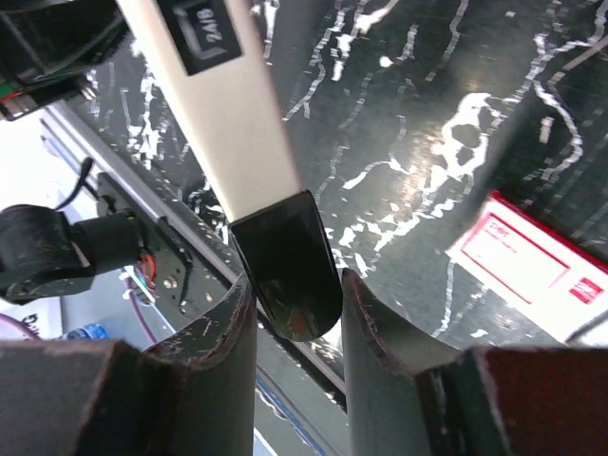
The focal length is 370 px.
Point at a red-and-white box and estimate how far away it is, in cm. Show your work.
Pixel: (533, 268)
Edge pixels: (510, 302), (560, 238)
Size in pixels = √((560 − 510)² + (302 − 238)²) = 81 px
Real size ≈ 3.9 cm
Distance = focal length × real size / size in pixels = 370 × 3.9 / 81 = 17.8 cm
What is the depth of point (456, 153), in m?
0.20
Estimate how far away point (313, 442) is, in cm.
32.9
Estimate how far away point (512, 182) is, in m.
0.18
